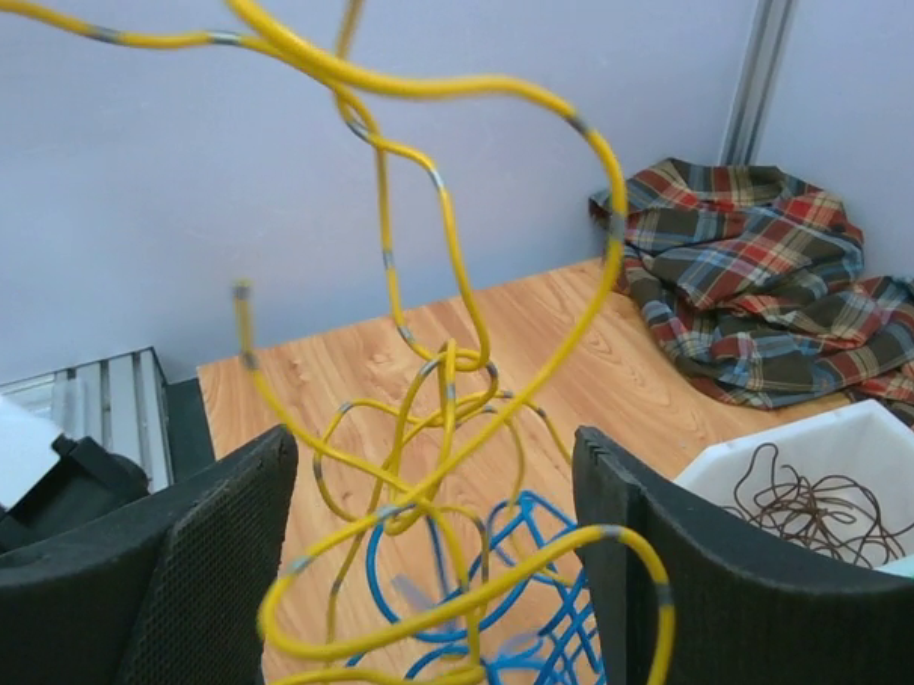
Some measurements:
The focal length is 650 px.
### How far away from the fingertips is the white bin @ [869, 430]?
42.7 centimetres.

